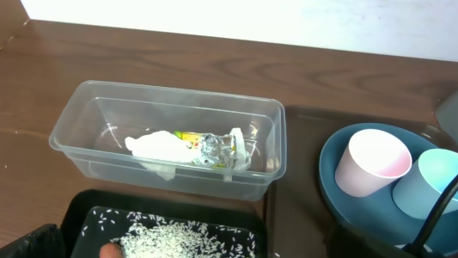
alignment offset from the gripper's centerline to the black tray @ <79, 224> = left 16.2 centimeters, then down 21.3 centimeters
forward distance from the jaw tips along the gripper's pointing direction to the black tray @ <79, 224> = 23.2 centimeters
